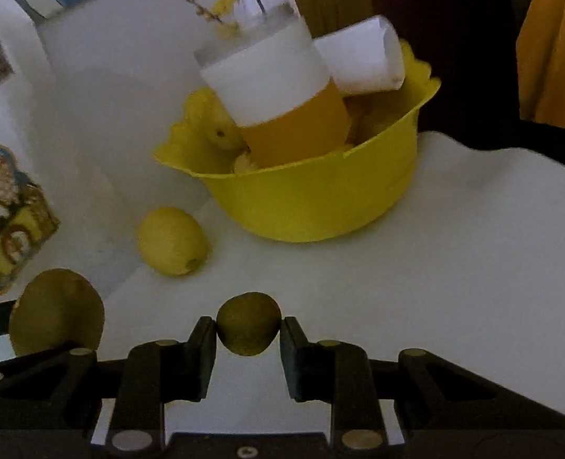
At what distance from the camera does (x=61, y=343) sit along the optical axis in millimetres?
155

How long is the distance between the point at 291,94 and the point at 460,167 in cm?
17.1

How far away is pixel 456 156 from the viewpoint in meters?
0.328

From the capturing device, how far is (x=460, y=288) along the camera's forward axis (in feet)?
0.769

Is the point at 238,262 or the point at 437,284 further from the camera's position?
the point at 238,262

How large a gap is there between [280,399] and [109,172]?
8.92 inches

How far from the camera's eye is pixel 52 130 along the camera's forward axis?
0.258m

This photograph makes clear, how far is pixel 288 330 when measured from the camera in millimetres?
126

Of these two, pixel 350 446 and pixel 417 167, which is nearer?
pixel 350 446

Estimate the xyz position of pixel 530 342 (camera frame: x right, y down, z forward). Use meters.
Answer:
(0.147, 0.065, 0.189)

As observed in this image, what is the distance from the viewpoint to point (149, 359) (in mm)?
87

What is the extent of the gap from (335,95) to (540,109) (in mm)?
395

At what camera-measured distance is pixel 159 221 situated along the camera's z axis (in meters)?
0.306

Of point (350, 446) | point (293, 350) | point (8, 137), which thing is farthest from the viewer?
point (8, 137)

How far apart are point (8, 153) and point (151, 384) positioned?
0.827ft

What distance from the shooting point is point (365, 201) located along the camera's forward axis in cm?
25.8

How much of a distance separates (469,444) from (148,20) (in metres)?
0.361

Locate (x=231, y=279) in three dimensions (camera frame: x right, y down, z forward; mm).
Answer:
(-40, 40, 307)

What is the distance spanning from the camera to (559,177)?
270mm

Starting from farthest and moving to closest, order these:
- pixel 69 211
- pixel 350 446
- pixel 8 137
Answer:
pixel 69 211 → pixel 8 137 → pixel 350 446

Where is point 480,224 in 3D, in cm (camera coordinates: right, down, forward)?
(14.8, -0.4, 26.6)

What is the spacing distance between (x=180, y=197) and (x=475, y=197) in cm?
26.6

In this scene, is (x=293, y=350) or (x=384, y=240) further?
(x=384, y=240)
